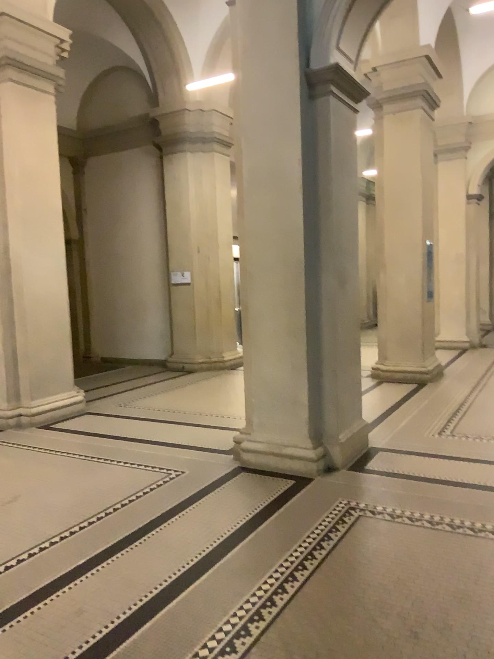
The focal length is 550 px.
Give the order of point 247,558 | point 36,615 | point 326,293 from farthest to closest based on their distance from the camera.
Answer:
1. point 326,293
2. point 247,558
3. point 36,615

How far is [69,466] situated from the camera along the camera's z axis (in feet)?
15.3

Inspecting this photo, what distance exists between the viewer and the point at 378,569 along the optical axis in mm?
2898

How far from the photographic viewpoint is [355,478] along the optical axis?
421 cm

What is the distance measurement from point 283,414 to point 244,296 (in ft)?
3.42

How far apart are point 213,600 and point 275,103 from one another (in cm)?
355

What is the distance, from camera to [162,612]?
2.60 meters

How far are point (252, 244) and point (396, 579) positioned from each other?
271 centimetres

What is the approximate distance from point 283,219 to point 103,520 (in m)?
2.59

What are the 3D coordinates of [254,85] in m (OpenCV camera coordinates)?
(0.07, -1.92, 4.41)

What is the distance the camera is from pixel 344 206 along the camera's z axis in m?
4.51

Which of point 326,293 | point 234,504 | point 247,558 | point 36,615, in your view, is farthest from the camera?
point 326,293

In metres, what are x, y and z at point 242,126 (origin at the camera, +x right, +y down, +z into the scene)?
(-0.03, -1.61, 4.49)

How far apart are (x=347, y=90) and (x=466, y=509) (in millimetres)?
3272

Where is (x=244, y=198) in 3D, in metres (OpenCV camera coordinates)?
(-0.01, -1.03, 4.54)

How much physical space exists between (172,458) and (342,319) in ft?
6.35

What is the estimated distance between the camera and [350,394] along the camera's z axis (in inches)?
178

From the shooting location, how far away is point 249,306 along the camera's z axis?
15.1ft

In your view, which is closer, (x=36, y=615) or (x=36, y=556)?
(x=36, y=615)

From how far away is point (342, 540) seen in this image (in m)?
3.22

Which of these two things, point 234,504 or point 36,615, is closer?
point 36,615

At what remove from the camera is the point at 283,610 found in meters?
2.58
